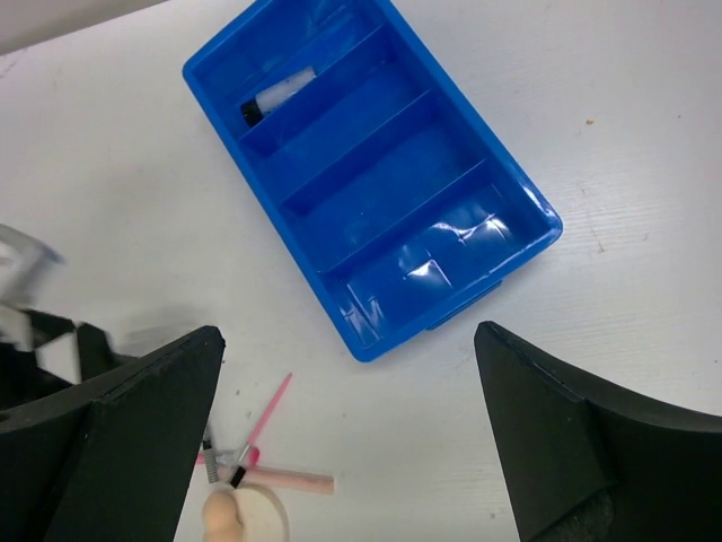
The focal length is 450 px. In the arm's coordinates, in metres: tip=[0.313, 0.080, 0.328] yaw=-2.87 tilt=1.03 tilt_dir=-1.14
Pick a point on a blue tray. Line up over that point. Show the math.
Blue tray: pixel (379, 217)
Spot straight below the gripper: (439, 332)
Gap right in the image ≈ -0.056 m
Gap up in the image ≈ 0.117 m
Image right, in the arm's axes = (cos(yaw), sin(yaw)) = (cos(-2.87), sin(-2.87)) = (-0.963, -0.268)
Image up, in the arm's axes = (-sin(yaw), cos(yaw)) = (0.268, -0.963)
Move = gap right × image right + gap up × image up = -0.056 × (-0.963, -0.268) + 0.117 × (0.268, -0.963) = (0.085, -0.098) m
New position = tip + move = (0.313, 0.080) + (0.085, -0.098) = (0.398, -0.018) m
Distance to move = √(0.085² + (-0.098)²) = 0.130 m
Already lined up (within 0.02 m)? 0.130 ≥ 0.02, so no
